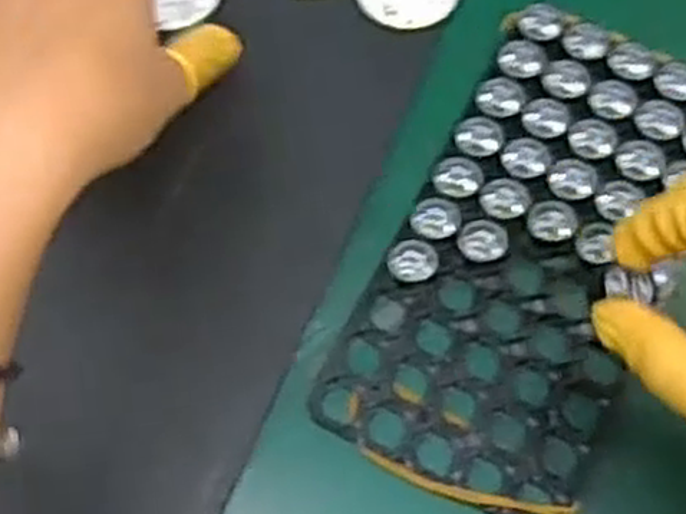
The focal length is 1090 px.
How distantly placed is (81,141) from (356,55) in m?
0.180

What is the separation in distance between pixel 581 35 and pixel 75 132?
231mm

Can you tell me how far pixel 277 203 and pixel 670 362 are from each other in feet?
0.615

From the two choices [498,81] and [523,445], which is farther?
[498,81]

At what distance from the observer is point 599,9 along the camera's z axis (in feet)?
1.563

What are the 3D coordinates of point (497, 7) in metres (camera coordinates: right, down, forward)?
(0.063, -0.103, 0.460)

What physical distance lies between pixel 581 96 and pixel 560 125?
0.052 ft

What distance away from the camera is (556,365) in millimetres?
408

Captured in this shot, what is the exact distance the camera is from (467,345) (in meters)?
0.413

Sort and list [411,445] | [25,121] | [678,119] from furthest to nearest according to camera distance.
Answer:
1. [678,119]
2. [411,445]
3. [25,121]

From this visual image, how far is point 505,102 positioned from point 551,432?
132 millimetres

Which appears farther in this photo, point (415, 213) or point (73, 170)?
point (415, 213)

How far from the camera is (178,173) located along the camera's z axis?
1.438ft

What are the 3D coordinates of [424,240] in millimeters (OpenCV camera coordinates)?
(31, -6, 415)

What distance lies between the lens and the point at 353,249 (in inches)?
16.57

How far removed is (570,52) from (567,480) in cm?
17.1

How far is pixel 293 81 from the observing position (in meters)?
0.457

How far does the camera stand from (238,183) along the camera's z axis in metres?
0.445

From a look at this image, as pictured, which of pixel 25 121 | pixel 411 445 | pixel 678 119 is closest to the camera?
pixel 25 121

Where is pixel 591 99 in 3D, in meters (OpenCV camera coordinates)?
(0.098, -0.062, 0.441)

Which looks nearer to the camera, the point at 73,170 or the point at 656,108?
the point at 73,170

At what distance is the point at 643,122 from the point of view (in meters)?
0.438

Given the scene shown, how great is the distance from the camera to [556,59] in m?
0.446
